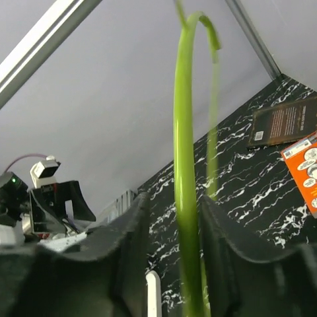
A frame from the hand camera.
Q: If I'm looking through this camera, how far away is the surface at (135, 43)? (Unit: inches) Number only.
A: 31.7
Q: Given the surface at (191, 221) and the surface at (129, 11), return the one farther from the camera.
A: surface at (129, 11)
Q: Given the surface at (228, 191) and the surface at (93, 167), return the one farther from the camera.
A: surface at (93, 167)
